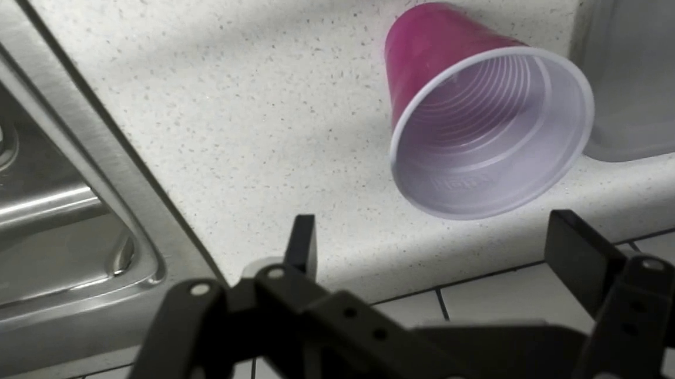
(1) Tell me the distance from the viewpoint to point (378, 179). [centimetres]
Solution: 35.1
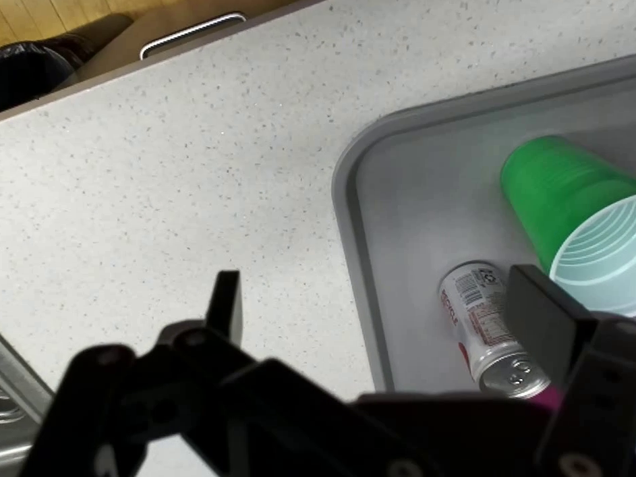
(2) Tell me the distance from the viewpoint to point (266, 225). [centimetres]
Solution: 40.6
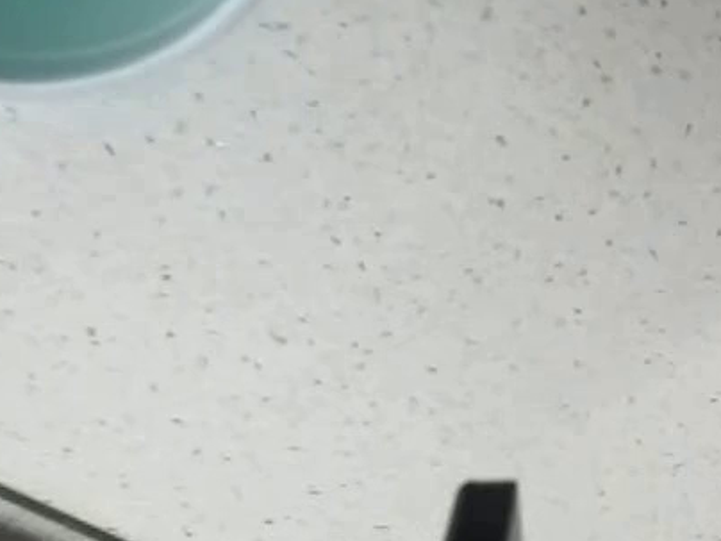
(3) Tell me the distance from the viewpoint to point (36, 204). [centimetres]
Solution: 37.3
